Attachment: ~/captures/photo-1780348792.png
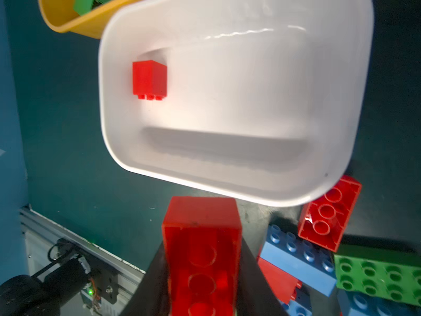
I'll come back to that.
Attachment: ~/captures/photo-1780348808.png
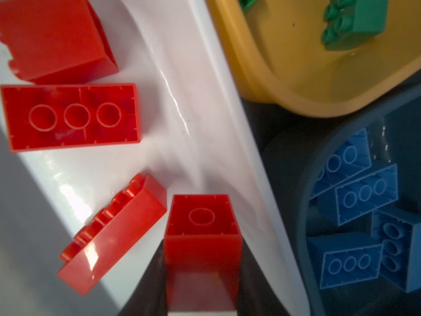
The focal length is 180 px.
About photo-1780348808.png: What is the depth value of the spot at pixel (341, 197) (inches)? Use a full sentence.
The depth of the spot at pixel (341, 197) is 6.1 inches.
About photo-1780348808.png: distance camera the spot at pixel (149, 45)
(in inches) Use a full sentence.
Along the camera's viewing axis, the spot at pixel (149, 45) is 4.2 inches out.
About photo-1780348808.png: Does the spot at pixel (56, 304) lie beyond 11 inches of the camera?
no
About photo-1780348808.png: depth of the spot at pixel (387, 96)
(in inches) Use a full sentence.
The distance between the lens and the spot at pixel (387, 96) is 4.0 inches.
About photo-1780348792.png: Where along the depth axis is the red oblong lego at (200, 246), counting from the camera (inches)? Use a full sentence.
From the lens, the red oblong lego at (200, 246) is about 2.8 inches away.
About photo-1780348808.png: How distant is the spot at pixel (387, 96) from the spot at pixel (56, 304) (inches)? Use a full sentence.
Going straight from the spot at pixel (56, 304) to the spot at pixel (387, 96) covers 9.3 inches.
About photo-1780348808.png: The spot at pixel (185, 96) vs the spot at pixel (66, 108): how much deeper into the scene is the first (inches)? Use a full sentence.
The distance from the camera to the spot at pixel (185, 96) exceeds that to the spot at pixel (66, 108) by 1.0 inches.
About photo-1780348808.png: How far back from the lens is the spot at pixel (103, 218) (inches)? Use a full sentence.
The photo places the spot at pixel (103, 218) at a depth of 4.1 inches.
